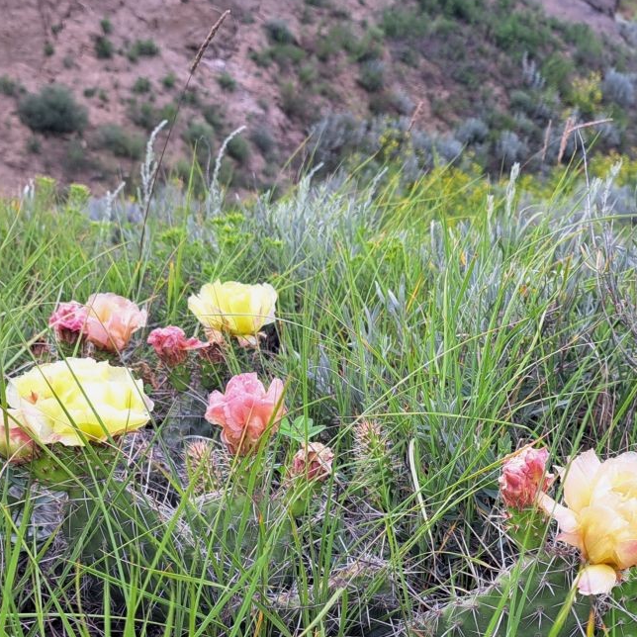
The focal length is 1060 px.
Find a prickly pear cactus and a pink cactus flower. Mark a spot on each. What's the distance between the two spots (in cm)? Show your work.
Prickly pear cactus: at (628, 615), depth ≈ 47.5 cm
Pink cactus flower: at (246, 410), depth ≈ 55.1 cm
Gap in the image plane ≈ 20.1 cm
Depth gap = 55.1 − 47.5 = 7.6 cm
Distance = √(gap in the image plane² + depth gap²) = √(20.1² + 7.6²) = 21.5 cm
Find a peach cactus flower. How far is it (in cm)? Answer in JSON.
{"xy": [611, 514], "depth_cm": 44.6}
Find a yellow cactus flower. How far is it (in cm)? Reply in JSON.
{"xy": [77, 402], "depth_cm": 52.7}
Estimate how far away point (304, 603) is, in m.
0.503
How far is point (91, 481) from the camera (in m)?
0.540
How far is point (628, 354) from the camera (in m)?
0.691
